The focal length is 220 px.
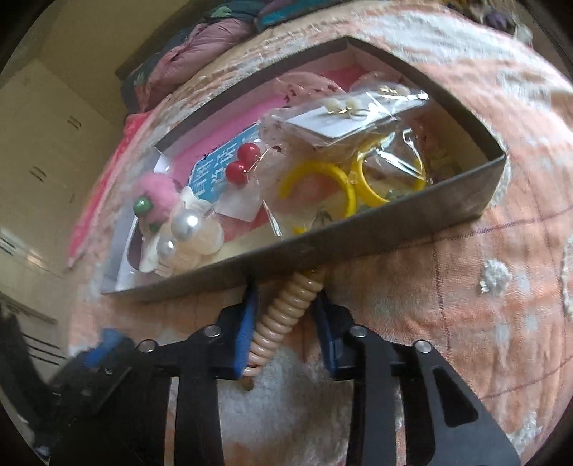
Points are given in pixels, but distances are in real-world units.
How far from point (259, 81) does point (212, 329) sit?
25.3 centimetres

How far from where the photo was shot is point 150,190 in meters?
0.126

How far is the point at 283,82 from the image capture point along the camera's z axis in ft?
0.427

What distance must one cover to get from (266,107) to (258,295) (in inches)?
7.95

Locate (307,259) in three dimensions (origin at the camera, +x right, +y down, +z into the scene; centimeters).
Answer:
(1.0, 1.1, 9.6)

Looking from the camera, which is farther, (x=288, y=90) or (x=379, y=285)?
(x=288, y=90)

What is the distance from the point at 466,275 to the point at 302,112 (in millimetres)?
111

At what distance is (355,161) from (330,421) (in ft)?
0.401

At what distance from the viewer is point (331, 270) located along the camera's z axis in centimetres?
11.0

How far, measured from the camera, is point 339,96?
94 mm

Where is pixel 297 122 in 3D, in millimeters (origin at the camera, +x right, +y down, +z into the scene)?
(6, -52, 93)

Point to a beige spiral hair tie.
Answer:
[282, 315]

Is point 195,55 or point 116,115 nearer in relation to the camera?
point 195,55

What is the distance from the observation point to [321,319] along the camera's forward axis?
88mm

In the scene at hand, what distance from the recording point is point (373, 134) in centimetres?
8.5

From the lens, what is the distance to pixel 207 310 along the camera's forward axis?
0.135 metres

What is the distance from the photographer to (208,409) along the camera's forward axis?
0.043m

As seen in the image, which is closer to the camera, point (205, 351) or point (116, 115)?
point (205, 351)
